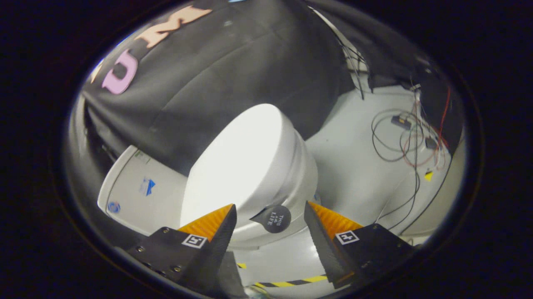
the pale floor at (350,165) distance from lens (centimetres)	60.3
sensor-to-surface at (204,228) distance (centimetres)	8.6
the surface at (162,171) or the surface at (317,217) in front	surface at (317,217)
